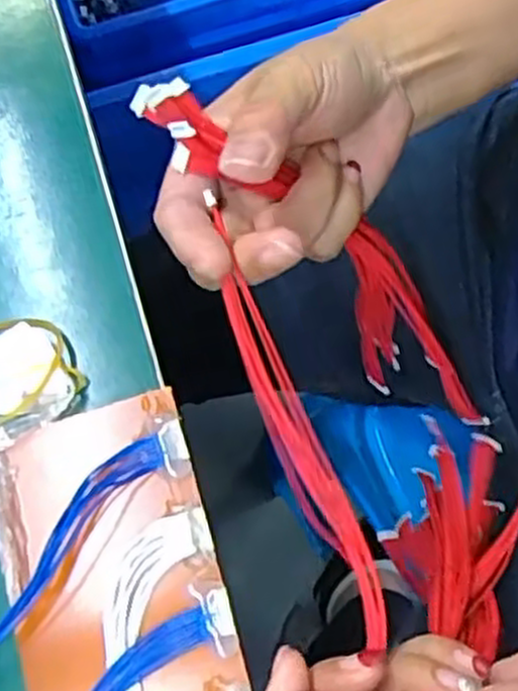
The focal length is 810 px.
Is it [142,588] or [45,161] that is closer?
[142,588]

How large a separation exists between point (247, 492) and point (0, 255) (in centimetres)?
70.9

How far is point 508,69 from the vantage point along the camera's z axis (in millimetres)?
366

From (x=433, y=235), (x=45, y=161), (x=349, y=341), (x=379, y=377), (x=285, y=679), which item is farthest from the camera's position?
(x=349, y=341)

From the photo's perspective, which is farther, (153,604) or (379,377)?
(379,377)

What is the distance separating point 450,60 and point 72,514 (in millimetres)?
247

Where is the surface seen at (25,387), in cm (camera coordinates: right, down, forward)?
(-8.6, 1.5, 30.3)

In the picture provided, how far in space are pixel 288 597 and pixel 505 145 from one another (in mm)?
687

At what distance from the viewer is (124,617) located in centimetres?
28.4

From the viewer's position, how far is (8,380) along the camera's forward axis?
12.05 inches

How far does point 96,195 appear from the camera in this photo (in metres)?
0.335

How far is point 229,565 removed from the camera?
1007 millimetres

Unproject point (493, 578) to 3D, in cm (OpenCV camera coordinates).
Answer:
(10.2, 10.1, 35.8)

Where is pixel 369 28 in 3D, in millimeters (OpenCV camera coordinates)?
(47, -135, 335)

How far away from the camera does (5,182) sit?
333 mm

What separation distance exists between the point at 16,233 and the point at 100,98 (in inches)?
14.16

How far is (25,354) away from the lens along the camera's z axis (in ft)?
1.015

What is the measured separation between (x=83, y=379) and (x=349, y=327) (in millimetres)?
295

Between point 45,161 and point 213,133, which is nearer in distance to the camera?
point 213,133

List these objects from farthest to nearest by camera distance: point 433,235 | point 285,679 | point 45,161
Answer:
1. point 433,235
2. point 45,161
3. point 285,679

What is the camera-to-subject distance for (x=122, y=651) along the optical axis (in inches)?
11.04

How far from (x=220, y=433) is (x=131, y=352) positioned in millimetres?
653

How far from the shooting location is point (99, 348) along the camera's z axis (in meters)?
0.319
